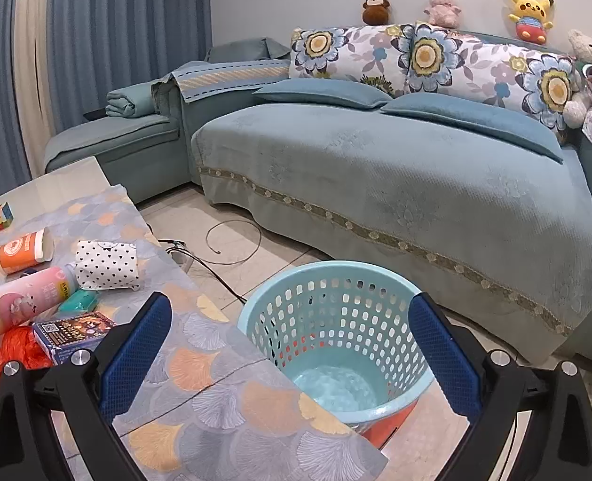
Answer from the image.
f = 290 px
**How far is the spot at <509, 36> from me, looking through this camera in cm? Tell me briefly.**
I'd estimate 79.1 centimetres.

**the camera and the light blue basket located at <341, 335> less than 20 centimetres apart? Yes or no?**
No

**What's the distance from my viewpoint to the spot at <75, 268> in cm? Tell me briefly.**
About 28.1 centimetres from the camera.

